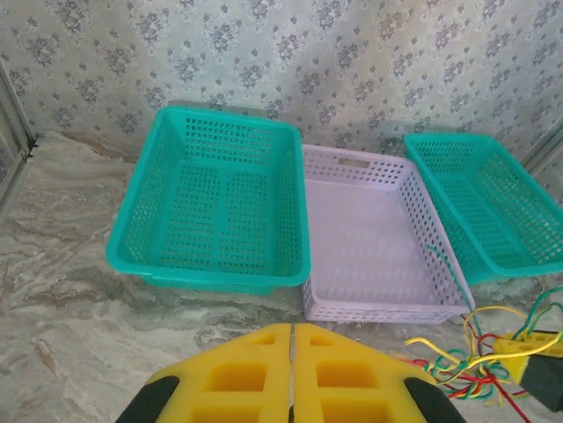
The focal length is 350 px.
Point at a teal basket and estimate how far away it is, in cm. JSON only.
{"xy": [212, 218], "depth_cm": 61.5}
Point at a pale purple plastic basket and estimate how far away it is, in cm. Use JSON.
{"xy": [385, 266], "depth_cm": 62.5}
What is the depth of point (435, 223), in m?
0.617
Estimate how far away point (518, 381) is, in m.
0.331
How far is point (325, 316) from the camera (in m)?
0.516
